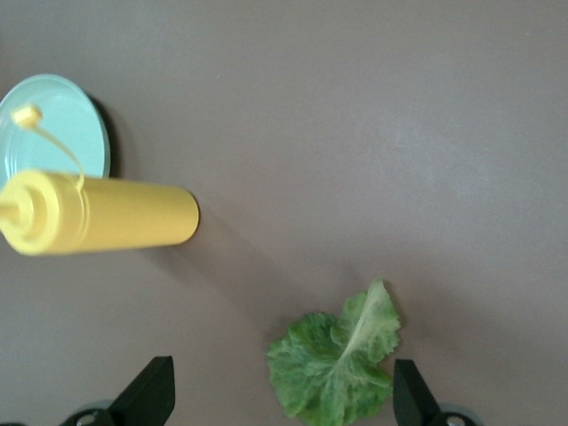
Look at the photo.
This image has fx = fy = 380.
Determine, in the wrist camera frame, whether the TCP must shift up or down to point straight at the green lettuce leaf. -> Down
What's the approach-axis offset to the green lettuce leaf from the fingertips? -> 17.5 cm
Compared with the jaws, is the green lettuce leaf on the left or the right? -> Right
